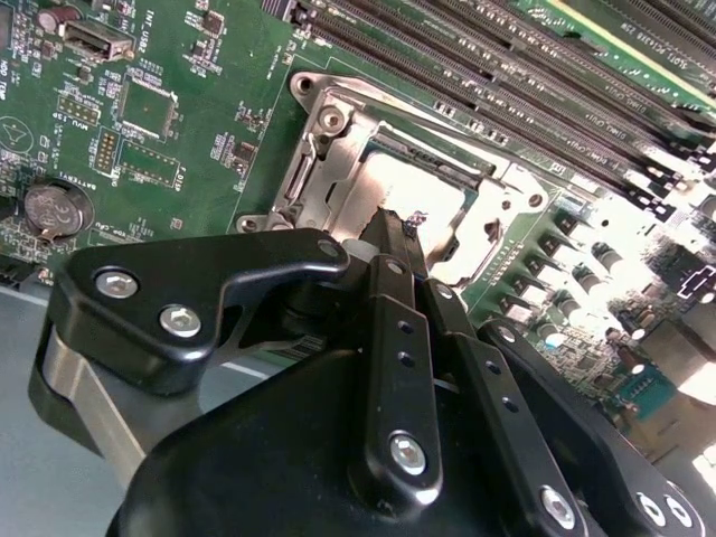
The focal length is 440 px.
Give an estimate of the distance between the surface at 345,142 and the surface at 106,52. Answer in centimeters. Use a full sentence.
The distance from the surface at 345,142 to the surface at 106,52 is 7.5 cm.
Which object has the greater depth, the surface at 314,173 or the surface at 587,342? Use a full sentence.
Checking the surface at 314,173 against the surface at 587,342, the farther from the camera turns out to be the surface at 587,342.
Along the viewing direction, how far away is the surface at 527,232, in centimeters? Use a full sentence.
Seen from the camera, the surface at 527,232 lies at a depth of 17.5 cm.
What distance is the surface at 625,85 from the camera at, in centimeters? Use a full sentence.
The estimated depth of the surface at 625,85 from the camera is 14.6 cm.
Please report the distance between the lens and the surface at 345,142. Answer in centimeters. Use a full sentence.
The z-distance from the camera to the surface at 345,142 is 14.8 cm.
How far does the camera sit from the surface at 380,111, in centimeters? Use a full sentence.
From the lens, the surface at 380,111 is about 14.7 cm away.
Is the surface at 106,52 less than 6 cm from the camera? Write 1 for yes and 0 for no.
0
